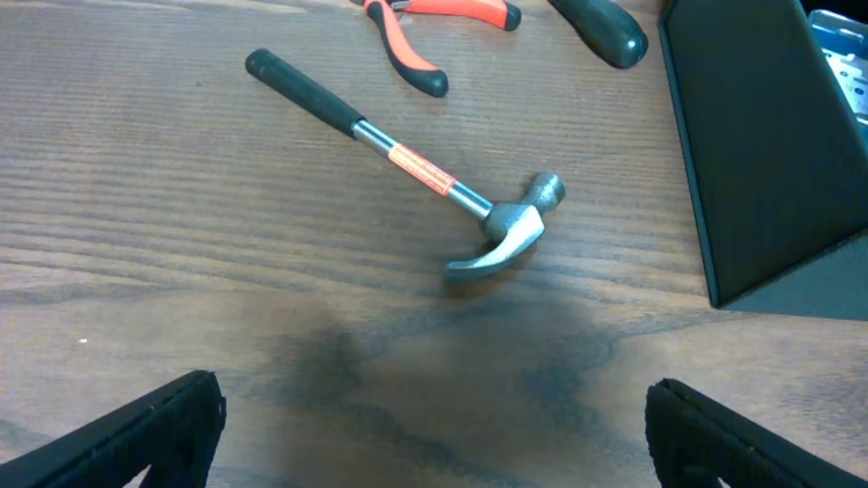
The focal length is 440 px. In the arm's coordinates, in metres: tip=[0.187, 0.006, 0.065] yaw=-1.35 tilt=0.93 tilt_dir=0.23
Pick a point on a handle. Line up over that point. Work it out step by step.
Handle: at (269, 68)
Where the gripper would land: (436, 430)
Gap right in the image ≈ -0.090 m
Gap up in the image ≈ 0.177 m
Image right, in the arm's axes = (cos(yaw), sin(yaw)) = (cos(-1.35), sin(-1.35)) = (0.219, -0.976)
Image up, in the arm's axes = (-sin(yaw), cos(yaw)) = (0.976, 0.219)
Move = gap right × image right + gap up × image up = -0.090 × (0.219, -0.976) + 0.177 × (0.976, 0.219) = (0.153, 0.127) m
Target = tip + move = (0.187, 0.006) + (0.153, 0.127) = (0.340, 0.133) m
Distance to move = √(0.153² + 0.127²) = 0.199 m
Lined up to begin with (within 0.02 m)? 0.199 ≥ 0.02, so no
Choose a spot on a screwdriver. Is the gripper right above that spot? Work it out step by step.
Screwdriver: at (601, 21)
Where the gripper would land: (436, 430)
Gap right in the image ≈ 0.090 m
Gap up in the image ≈ 0.208 m
Image right, in the arm's axes = (cos(yaw), sin(yaw)) = (cos(-1.35), sin(-1.35)) = (0.219, -0.976)
Image up, in the arm's axes = (-sin(yaw), cos(yaw)) = (0.976, 0.219)
Move = gap right × image right + gap up × image up = 0.090 × (0.219, -0.976) + 0.208 × (0.976, 0.219) = (0.223, -0.042) m
Target = tip + move = (0.187, 0.006) + (0.223, -0.042) = (0.410, -0.036) m
Distance to move = √(0.223² + (-0.042)²) = 0.227 m
Lined up (within 0.02 m)? 0.227 ≥ 0.02, so no
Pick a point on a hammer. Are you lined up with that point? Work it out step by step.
Hammer: at (510, 221)
Where the gripper would land: (436, 430)
Gap right in the image ≈ 0.030 m
Gap up in the image ≈ 0.079 m
Image right, in the arm's axes = (cos(yaw), sin(yaw)) = (cos(-1.35), sin(-1.35)) = (0.219, -0.976)
Image up, in the arm's axes = (-sin(yaw), cos(yaw)) = (0.976, 0.219)
Move = gap right × image right + gap up × image up = 0.030 × (0.219, -0.976) + 0.079 × (0.976, 0.219) = (0.084, -0.012) m
Target = tip + move = (0.187, 0.006) + (0.084, -0.012) = (0.271, -0.006) m
Distance to move = √(0.084² + (-0.012)²) = 0.085 m
Lined up (within 0.02 m)? 0.085 ≥ 0.02, so no
